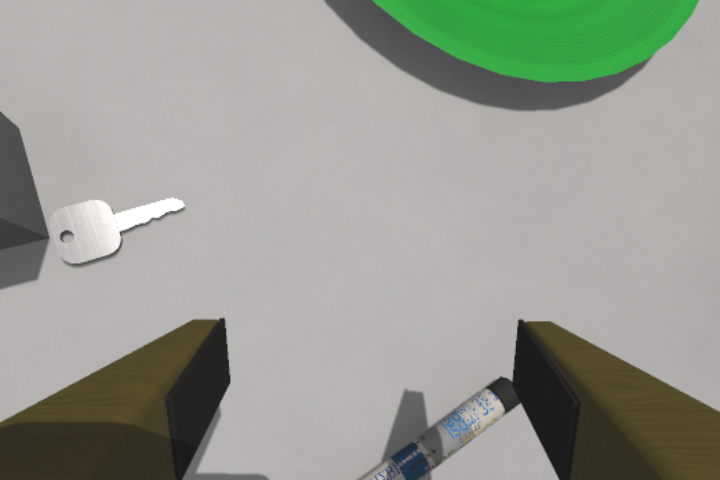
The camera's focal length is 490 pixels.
To center the marker on the tool axis, the gripper moves 2.4 cm right and 5.6 cm down.
Measured along the approach axis, the fingertips are short of the marker by 4.0 cm.
To center the key on the tool axis, the gripper moves 8.6 cm left and 1.8 cm up.
Relative to the end effector, the surface at (708, 214) falls on the right.
In the left-right direction, the surface at (657, 272) is displaced from the claw by 12.7 cm right.
The arm's lateral step to align the jaws with the surface at (591, 171) is 9.6 cm right.
